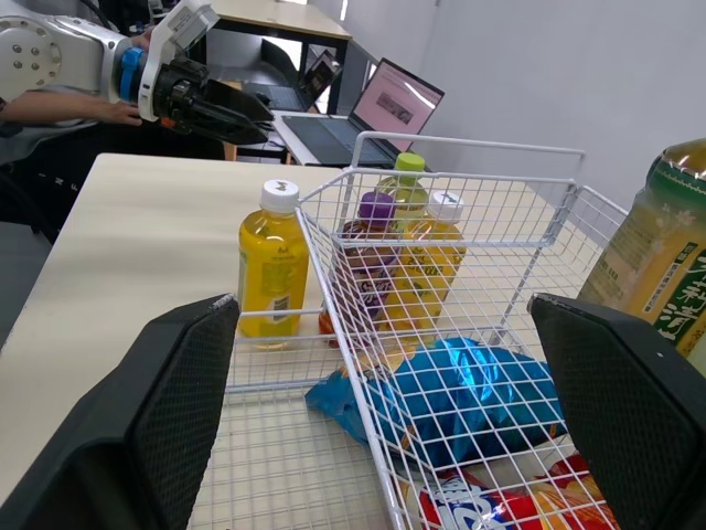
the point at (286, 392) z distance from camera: 356 mm
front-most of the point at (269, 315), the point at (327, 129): the point at (269, 315)
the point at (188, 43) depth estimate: 356 mm
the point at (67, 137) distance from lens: 1042 mm
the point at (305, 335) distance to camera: 409 mm
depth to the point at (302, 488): 290 mm
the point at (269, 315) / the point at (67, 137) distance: 1023 mm
